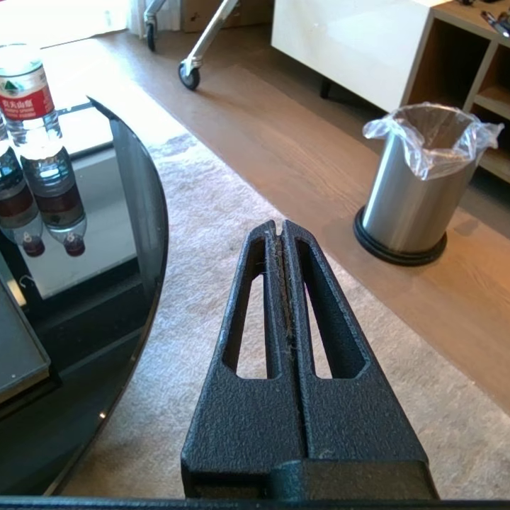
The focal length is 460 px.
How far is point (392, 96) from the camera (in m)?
1.36
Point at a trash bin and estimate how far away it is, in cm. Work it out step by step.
Location: (438, 137)
Endpoints: (387, 260), (441, 105)
Size in pixels = √((441 - 387)² + (260 - 105)²) = 164 px
Real size ≈ 36.6 cm
Distance from the camera = focal length × real size / size in pixels = 460 × 36.6 / 164 = 102.7 cm
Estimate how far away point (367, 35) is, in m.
1.34
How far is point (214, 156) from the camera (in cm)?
138.6
